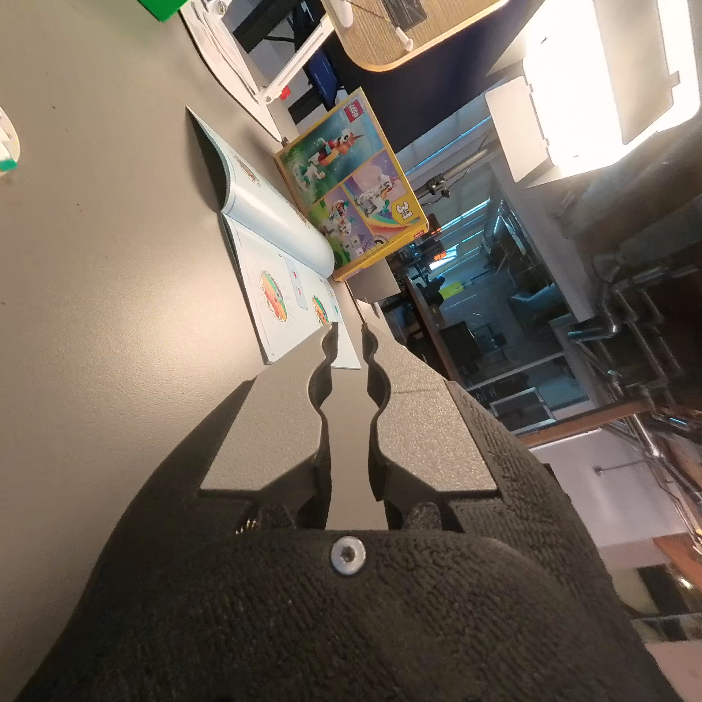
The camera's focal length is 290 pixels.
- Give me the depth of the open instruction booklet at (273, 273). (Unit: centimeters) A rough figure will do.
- 25 centimeters
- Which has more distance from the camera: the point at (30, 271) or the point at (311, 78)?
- the point at (311, 78)
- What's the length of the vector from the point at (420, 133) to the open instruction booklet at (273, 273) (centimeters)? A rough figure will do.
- 233 centimeters
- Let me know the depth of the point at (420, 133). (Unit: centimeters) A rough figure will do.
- 202 centimeters
